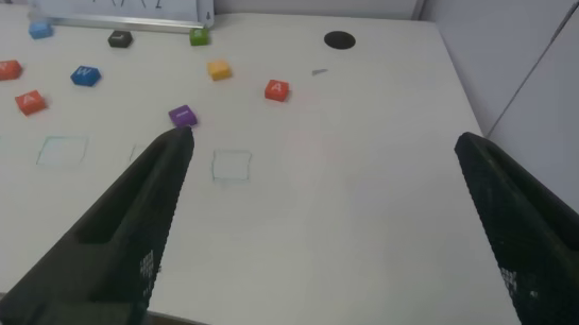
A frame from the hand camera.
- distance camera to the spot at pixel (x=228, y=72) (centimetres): 56.1
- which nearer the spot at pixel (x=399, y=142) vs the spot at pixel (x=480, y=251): spot at pixel (x=480, y=251)
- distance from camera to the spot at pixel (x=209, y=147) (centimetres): 47.7
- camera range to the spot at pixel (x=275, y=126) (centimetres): 50.4
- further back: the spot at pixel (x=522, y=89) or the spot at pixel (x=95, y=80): spot at pixel (x=95, y=80)
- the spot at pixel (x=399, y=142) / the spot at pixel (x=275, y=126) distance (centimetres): 18.0
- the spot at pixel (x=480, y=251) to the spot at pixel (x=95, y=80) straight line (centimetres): 60.1
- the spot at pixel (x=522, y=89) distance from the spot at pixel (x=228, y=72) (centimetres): 42.8
